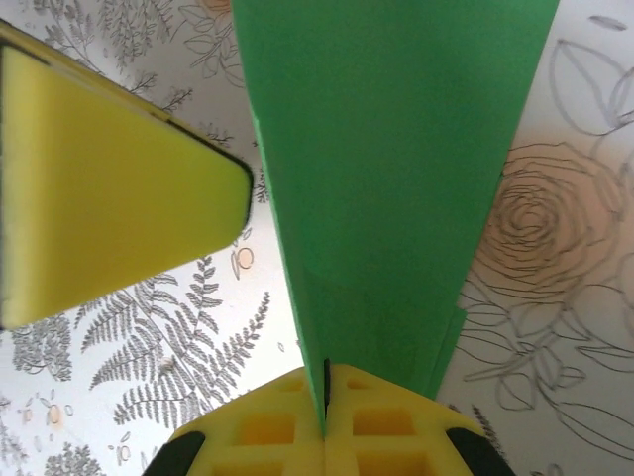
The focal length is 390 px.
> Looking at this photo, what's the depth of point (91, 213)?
It's 5 centimeters away.
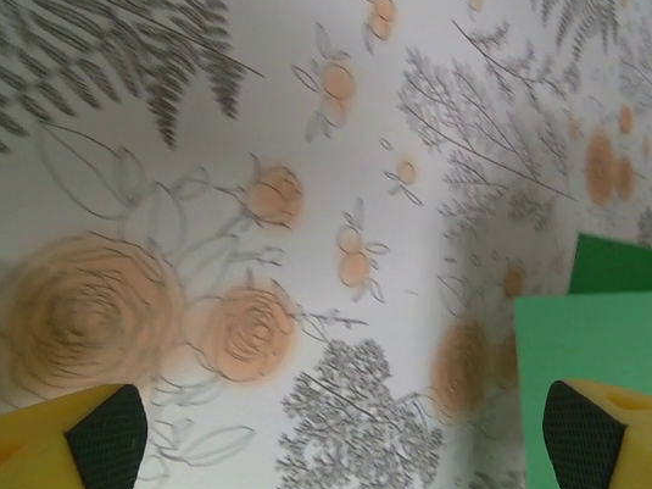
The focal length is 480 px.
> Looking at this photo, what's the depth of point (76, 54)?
It's 10 centimeters away.
